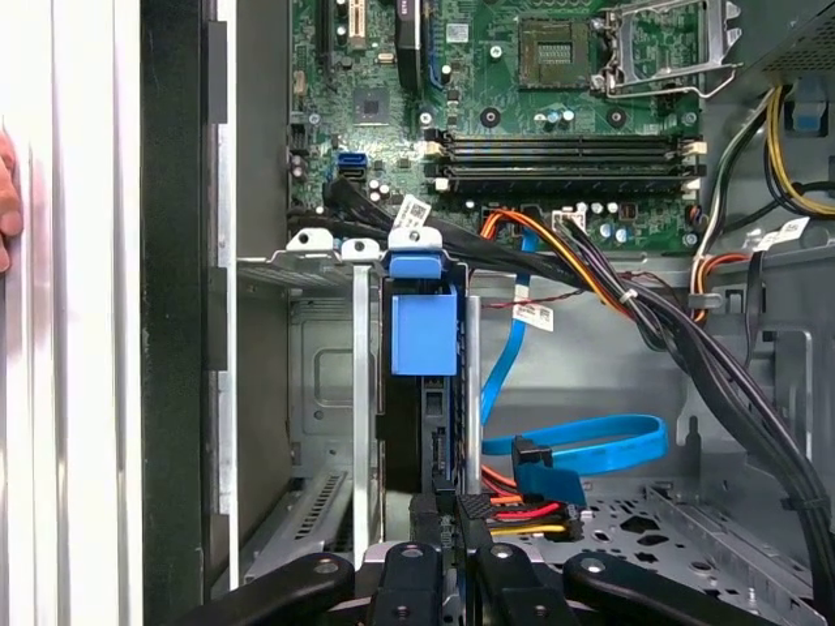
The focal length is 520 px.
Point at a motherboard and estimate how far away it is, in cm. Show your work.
Pixel: (465, 104)
Edge pixels: (291, 119), (699, 128)
Size in pixels = sqrt((699 - 291)^2 + (128 - 119)^2) = 408 px
Real size: about 24.4 cm
Distance = focal length * real size / size in pixels = 520 * 24.4 / 408 = 31.1 cm
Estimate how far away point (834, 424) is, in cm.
20.1
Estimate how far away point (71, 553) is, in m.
0.333
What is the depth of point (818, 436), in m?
0.214
